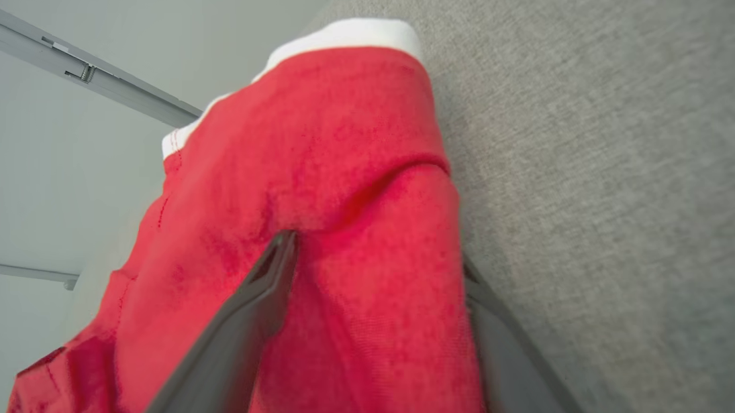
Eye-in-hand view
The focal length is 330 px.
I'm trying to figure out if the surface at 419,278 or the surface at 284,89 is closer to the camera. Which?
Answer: The surface at 419,278
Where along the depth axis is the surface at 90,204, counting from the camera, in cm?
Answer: Approx. 77.5 cm
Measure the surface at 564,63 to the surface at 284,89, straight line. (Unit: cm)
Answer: Approx. 8.8 cm
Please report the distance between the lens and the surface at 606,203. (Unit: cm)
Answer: Approx. 8.5 cm
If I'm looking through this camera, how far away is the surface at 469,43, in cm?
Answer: Approx. 12.8 cm
